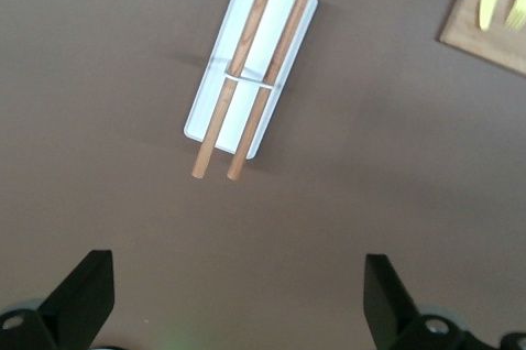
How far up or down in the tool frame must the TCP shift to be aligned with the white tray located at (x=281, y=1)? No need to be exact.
18 cm up
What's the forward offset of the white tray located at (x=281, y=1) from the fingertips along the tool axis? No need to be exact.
41 cm
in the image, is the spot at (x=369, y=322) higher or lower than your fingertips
lower
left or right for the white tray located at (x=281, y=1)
right
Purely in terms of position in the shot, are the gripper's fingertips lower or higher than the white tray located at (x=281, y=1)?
lower
